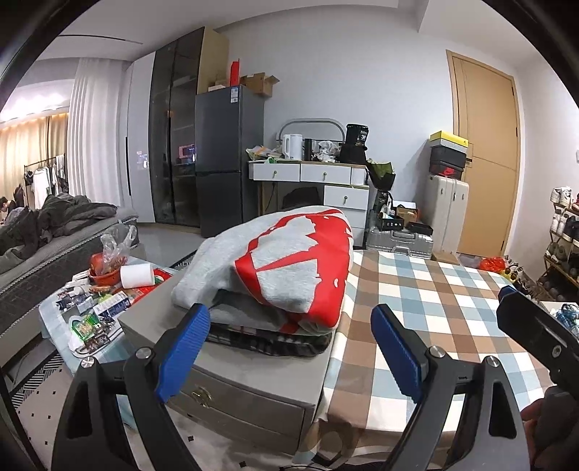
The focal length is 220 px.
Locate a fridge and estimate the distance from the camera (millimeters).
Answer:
(224, 159), 1697 millimeters

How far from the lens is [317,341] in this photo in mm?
270

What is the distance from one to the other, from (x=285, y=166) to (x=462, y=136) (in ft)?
5.573

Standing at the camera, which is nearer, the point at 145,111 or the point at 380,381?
the point at 380,381

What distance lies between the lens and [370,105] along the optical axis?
1590 mm

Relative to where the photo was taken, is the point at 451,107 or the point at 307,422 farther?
the point at 451,107

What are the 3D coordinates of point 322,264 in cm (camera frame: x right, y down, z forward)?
(3.9, 2.1, 24.5)

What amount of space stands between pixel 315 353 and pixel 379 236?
1.212 meters

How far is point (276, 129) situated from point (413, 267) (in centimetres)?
182.4

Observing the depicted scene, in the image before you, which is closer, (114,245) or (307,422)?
(307,422)

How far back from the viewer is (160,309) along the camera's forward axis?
0.368 metres

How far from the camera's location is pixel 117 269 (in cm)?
60.8

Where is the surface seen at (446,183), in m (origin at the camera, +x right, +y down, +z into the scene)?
(1.120, -0.440, 1.241)

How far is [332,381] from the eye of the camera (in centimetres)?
29.3

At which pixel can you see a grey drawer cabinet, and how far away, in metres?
[250, 384], 0.247 metres

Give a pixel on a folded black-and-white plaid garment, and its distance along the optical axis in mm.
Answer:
(274, 342), 288 mm

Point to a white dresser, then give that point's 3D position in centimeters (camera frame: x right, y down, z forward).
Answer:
[325, 180], at (27.7, -47.0, 155.7)

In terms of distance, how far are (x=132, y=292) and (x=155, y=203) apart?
200.6 cm

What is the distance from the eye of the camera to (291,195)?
80.97 inches

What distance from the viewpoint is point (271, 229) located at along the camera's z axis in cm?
34.6

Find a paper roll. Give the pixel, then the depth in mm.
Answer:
(137, 275), 596 mm

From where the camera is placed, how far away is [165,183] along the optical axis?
2058mm
